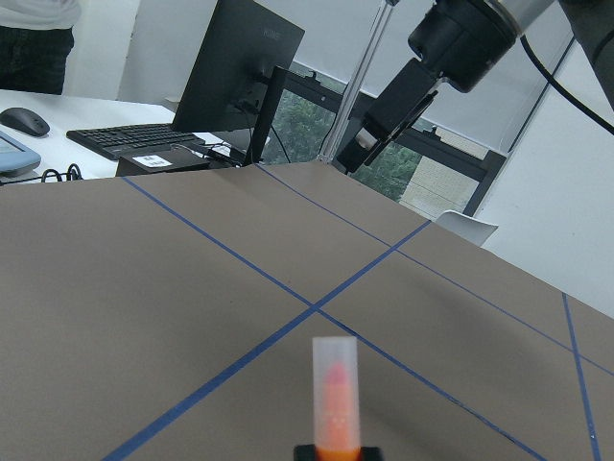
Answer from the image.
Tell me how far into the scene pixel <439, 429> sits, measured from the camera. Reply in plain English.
Maybe 19.4 inches.

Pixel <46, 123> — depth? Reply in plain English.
Depth: 41.3 inches.

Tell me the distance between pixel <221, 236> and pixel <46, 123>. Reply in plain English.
Just about 25.7 inches.

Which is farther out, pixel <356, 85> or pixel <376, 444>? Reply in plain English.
pixel <356, 85>

